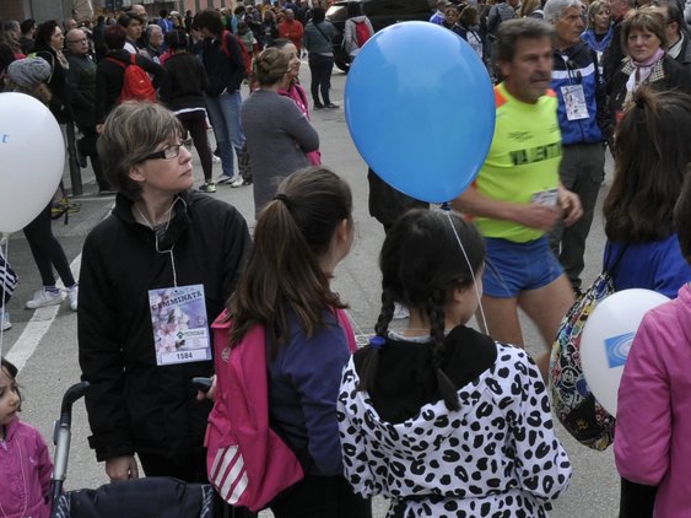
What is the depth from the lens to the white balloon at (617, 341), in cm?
421.1
